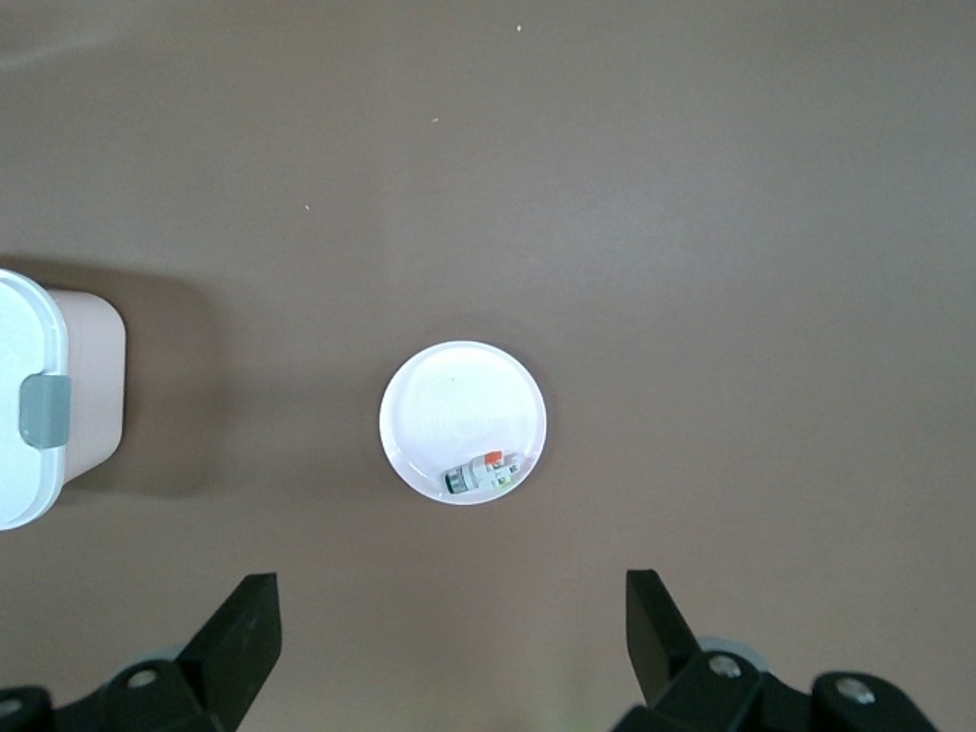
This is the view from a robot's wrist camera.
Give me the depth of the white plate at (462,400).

0.664m

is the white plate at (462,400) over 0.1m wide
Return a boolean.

true

